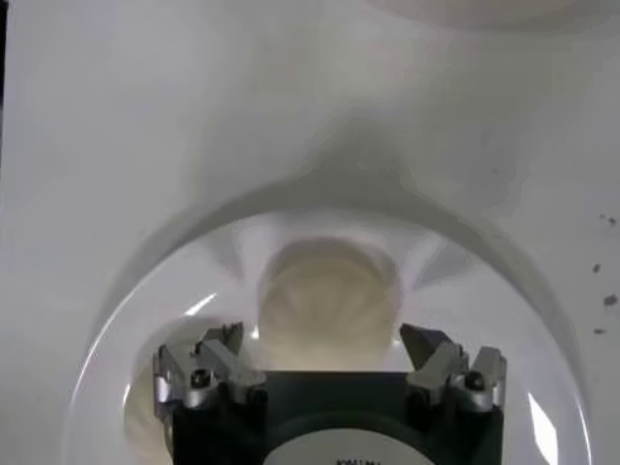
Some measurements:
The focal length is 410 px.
The spot at <44, 145> sits 10.8 inches from the camera.
The estimated depth of the spot at <193, 312> from the camera is 10.1 inches.
The spot at <580, 212> sits 10.4 inches from the camera.
The spot at <27, 99> appears at a camera distance of 10.8 inches.
